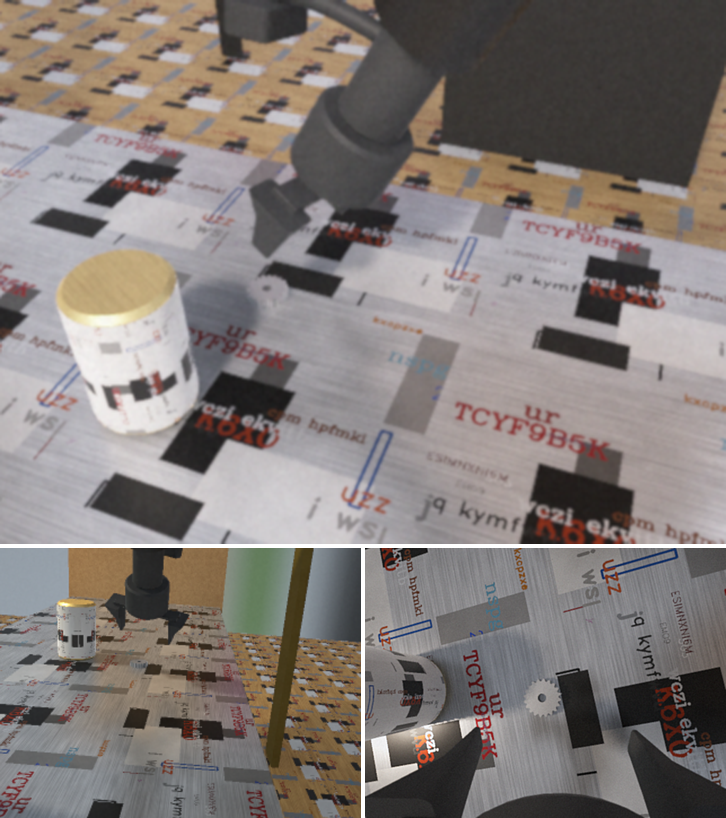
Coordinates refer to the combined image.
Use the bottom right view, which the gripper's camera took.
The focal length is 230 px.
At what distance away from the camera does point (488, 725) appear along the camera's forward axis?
0.22 metres

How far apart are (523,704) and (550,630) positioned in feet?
0.24

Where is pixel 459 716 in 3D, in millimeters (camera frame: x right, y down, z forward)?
(-86, 33, 226)

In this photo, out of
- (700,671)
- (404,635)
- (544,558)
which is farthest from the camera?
(404,635)

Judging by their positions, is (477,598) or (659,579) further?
(477,598)

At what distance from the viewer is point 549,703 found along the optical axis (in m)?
0.20

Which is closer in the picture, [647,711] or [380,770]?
[647,711]

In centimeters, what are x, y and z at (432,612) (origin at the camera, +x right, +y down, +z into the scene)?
(-11.5, -7.2, 23.3)

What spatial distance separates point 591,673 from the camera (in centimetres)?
20.4

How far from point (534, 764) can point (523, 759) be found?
0.01 metres

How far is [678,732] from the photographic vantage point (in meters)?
0.19

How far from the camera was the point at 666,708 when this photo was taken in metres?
0.19

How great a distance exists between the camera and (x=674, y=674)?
0.19 meters

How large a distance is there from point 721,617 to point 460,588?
0.779 feet

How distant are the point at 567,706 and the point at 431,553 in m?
0.21

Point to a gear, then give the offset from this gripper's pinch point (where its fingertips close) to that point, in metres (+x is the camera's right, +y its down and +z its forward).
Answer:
[536,700], offset (-0.015, -0.018, 0.062)

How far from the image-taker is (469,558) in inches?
8.95

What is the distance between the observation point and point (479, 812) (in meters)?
0.22
